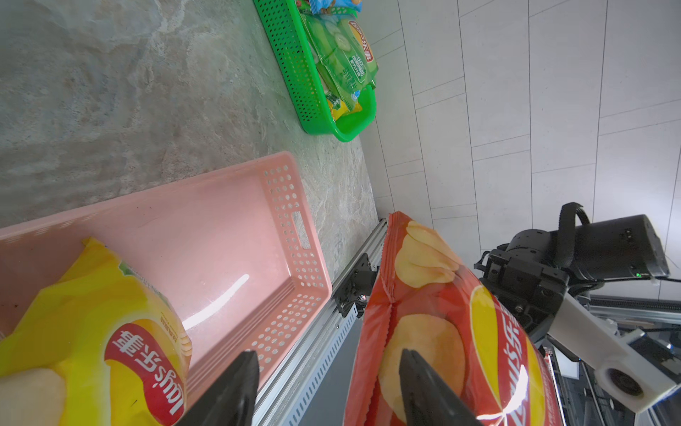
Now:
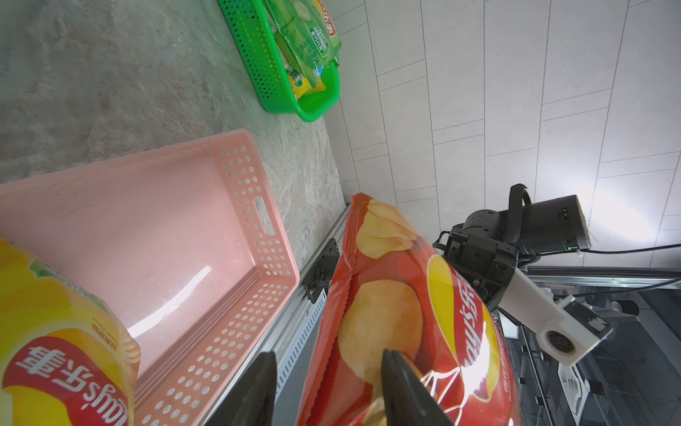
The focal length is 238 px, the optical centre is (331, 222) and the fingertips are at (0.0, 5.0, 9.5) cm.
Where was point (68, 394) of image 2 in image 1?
[145, 373]
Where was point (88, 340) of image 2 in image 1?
[158, 330]
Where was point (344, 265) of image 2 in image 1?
[382, 290]
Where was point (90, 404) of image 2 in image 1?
[159, 384]
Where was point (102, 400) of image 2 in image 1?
[167, 382]
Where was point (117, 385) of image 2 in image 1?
[177, 372]
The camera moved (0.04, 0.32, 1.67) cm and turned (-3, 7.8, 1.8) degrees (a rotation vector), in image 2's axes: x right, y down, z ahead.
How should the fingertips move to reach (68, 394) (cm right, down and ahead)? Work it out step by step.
Match in image 1: (145, 373)
Lens distortion: small
With the camera's turn undone = (145, 373) rotated by (3, -7.8, -1.8) degrees = (100, 380)
Disparity in x = 100 - 68 = 32 px
Pixels from centre = 100 - 331 = -231 px
Depth = (focal length * move right - pixels from centre * move ahead) / disparity = (238 * 0.04 - (-231) * 1.67) / 32 = (9.52 - (-385.77)) / 32 = 395.29 / 32 = 12.4 cm
Right of the camera ~ -13.7 cm
Down from the camera ~ 8.4 cm
From the fingertips = (right, down, depth) - fingertips = (-13.7, 8.4, 12.4) - (0.0, 5.0, 9.5) = (-13.7, 3.4, 2.9) cm
Is that point where the fingertips would close? no
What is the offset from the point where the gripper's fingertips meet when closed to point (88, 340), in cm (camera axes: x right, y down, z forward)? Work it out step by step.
Match in image 1: (158, 330)
Lens distortion: small
With the camera's turn undone = (158, 330) rotated by (3, -7.8, -1.8) degrees = (112, 333)
Disparity in x = 112 - 88 = 24 px
Pixels from centre = 112 - 331 = -219 px
Depth = (focal length * move right - pixels from centre * move ahead) / disparity = (238 * 0.04 - (-219) * 1.67) / 24 = (9.52 - (-365.73)) / 24 = 375.25 / 24 = 15.6 cm
Right of the camera ~ -15.9 cm
Down from the camera ~ 7.2 cm
From the fingertips = (right, down, depth) - fingertips = (-15.9, 7.2, 15.6) - (0.0, 5.0, 9.5) = (-15.9, 2.2, 6.1) cm
Is that point where the fingertips would close? no
